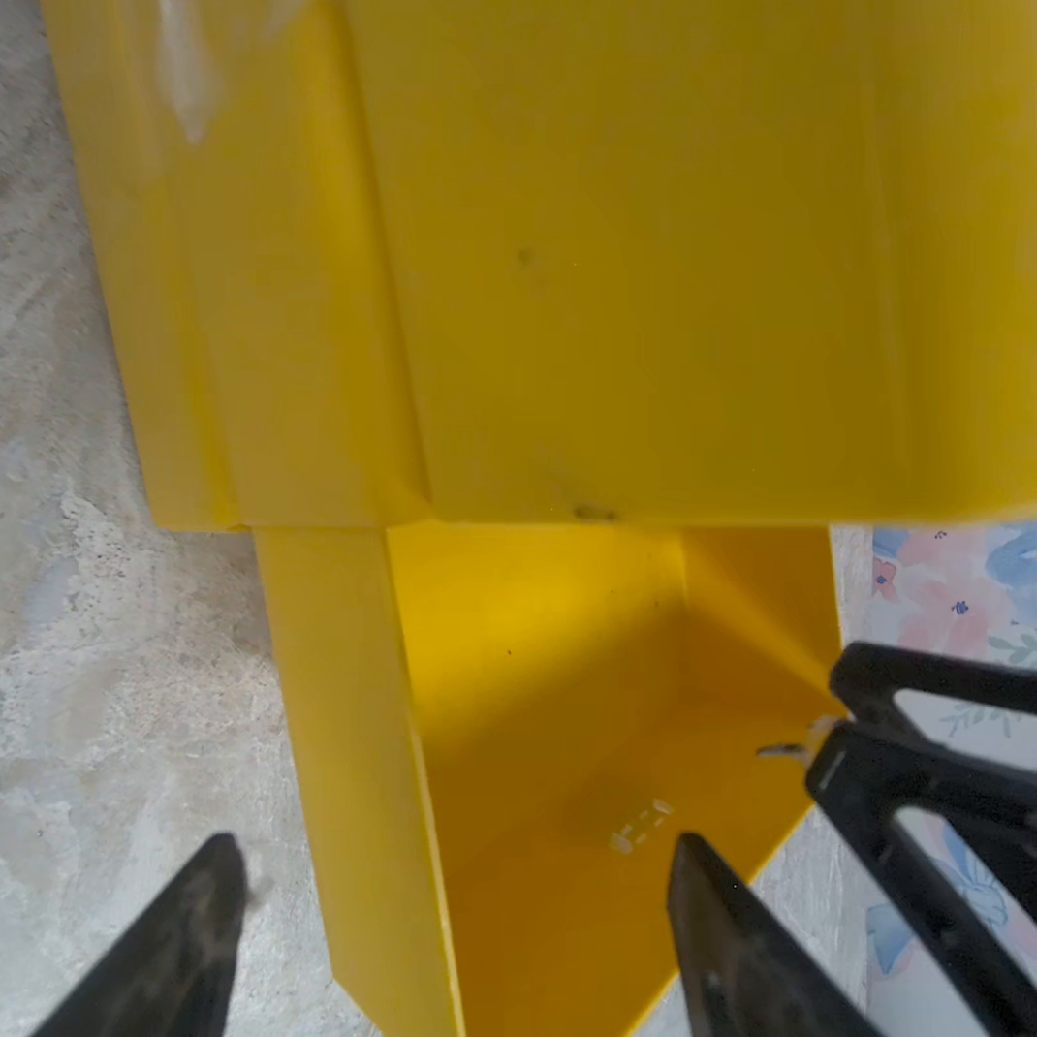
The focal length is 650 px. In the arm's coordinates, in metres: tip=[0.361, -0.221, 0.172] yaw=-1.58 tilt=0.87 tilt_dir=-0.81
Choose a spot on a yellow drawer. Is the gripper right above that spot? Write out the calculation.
Yellow drawer: at (541, 687)
Going straight down, the gripper lands at: (156, 690)
Offset right in the picture ≈ 0.119 m
Offset up in the picture ≈ -0.005 m
Picture right, in the arm's axes = (cos(yaw), sin(yaw)) = (cos(-1.58), sin(-1.58)) = (-0.009, -1.000)
Picture up, in the arm's axes = (-sin(yaw), cos(yaw)) = (1.000, -0.009)
Move = offset right × picture right + offset up × picture up = 0.119 × (-0.009, -1.000) + (-0.005) × (1.000, -0.009) = (-0.006, -0.119) m
Goal = tip + move = (0.361, -0.221) + (-0.006, -0.119) = (0.355, -0.340) m
Distance to move = √((-0.006)² + (-0.119)²) = 0.119 m
Lined up (within 0.02 m)? 0.119 ≥ 0.02, so no
